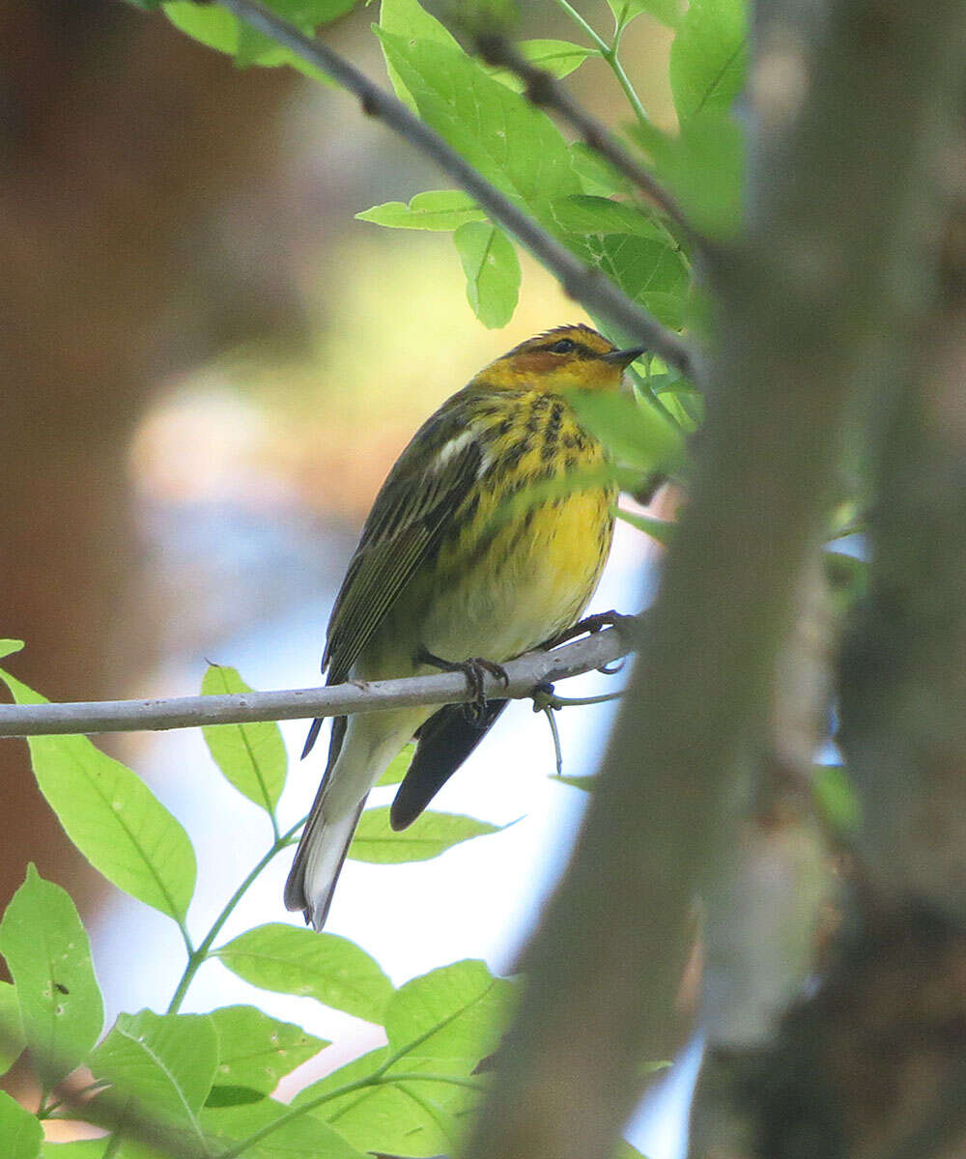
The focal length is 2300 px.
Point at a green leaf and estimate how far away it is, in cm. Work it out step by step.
Pixel: (485, 121)
Edge pixels: (378, 28), (566, 195)
Size in pixels = √((566 - 378)² + (195 - 28)²) = 251 px
True size ≈ 5.4 cm
Depth = focal length · true size / size in pixels = 2300 · 5.4 / 251 = 49.5 cm
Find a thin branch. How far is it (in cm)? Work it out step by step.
Pixel: (583, 126)
Edge pixels: (479, 35), (706, 243)
Size in pixels = √((706 - 479)² + (243 - 35)²) = 308 px
True size ≈ 5.5 cm
Depth = focal length · true size / size in pixels = 2300 · 5.5 / 308 = 41.1 cm
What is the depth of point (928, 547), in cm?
36.8
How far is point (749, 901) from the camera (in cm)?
38.6
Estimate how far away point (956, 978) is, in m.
0.37
